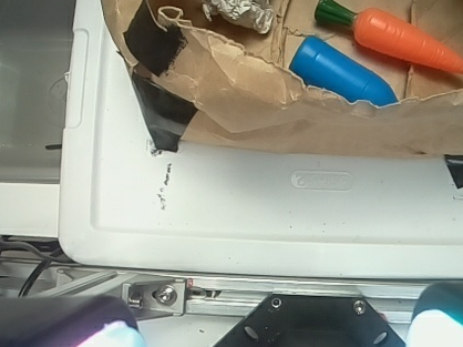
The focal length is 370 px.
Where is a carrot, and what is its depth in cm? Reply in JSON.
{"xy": [384, 33], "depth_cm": 26.4}
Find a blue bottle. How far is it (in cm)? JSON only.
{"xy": [326, 68], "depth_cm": 25.9}
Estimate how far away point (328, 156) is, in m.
0.282
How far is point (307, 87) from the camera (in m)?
0.145
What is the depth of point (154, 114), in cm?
23.6
